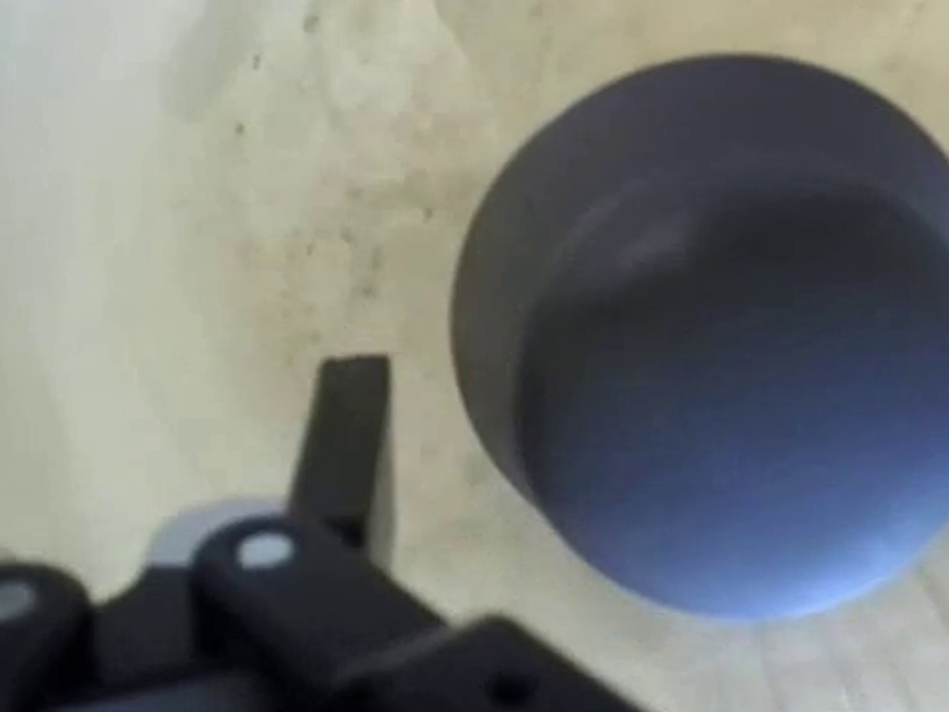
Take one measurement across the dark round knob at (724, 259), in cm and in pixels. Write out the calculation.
True span ≈ 6.1 cm
Edge pixels: (724, 55), (724, 619)
Span in the image = 619 − 55 = 564 px
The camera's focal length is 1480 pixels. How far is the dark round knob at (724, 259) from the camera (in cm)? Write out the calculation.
Distance = focal length × true span / span in the image = 1480 × 6.1 / 564 = 16.0 cm
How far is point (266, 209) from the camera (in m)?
0.266
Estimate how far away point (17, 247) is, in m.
0.255
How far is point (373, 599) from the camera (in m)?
0.110
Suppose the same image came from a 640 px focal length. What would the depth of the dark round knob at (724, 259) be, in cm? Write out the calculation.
Distance = focal length × true span / span in the image = 640 × 6.1 / 564 = 6.9 cm
